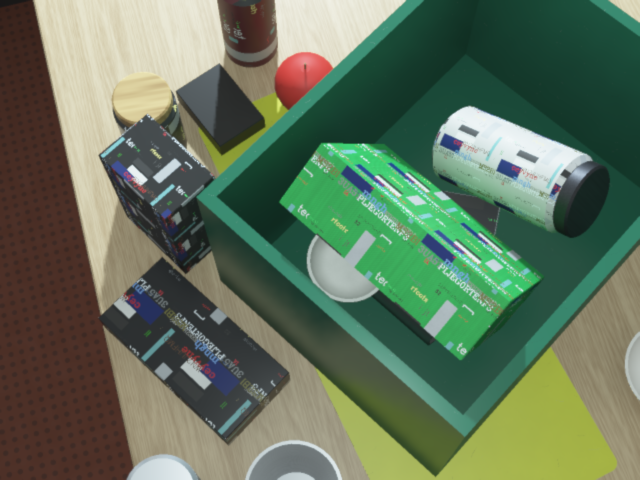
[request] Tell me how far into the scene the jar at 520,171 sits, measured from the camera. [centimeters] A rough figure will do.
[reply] 90 cm.
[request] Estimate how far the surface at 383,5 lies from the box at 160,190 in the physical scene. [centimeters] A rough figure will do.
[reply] 41 cm.
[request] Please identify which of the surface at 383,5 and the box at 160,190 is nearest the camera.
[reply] The box at 160,190.
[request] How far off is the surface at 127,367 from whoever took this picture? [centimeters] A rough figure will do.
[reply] 104 cm.
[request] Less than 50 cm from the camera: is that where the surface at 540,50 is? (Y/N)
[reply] N.
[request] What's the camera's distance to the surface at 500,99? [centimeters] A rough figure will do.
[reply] 114 cm.
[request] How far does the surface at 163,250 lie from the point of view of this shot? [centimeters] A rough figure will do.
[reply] 107 cm.
